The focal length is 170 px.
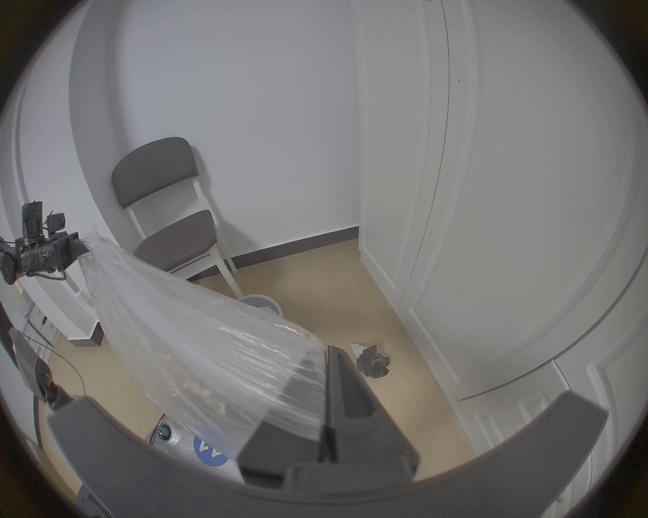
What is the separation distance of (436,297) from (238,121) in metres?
0.972

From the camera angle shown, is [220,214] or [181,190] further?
[220,214]

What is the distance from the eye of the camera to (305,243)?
1065 mm

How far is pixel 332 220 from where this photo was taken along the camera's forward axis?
3.367 ft

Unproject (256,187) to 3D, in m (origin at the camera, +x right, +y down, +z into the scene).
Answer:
(-0.328, -0.351, 0.779)

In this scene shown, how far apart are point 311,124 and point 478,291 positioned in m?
0.863

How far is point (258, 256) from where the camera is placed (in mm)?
1020

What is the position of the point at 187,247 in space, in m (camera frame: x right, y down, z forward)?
(-0.425, -0.038, 0.460)

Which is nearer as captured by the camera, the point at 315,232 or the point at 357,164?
the point at 357,164

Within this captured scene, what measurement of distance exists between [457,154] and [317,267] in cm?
82.5

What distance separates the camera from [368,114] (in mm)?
471

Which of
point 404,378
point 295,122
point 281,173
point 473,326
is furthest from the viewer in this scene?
point 281,173

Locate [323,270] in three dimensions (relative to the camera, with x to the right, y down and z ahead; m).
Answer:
(-0.004, 0.061, 0.957)

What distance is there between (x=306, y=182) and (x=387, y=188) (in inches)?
18.03

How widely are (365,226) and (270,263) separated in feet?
1.970

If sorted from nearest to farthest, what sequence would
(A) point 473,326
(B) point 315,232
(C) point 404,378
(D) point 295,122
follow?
(A) point 473,326
(C) point 404,378
(D) point 295,122
(B) point 315,232

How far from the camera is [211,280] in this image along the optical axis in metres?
0.966

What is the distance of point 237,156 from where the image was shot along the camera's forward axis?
0.661 metres

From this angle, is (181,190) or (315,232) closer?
(181,190)

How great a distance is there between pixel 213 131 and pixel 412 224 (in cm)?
85.1

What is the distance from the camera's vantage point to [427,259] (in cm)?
43.5

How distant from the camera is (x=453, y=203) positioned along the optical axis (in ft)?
1.009

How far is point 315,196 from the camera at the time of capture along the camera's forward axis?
0.900 metres
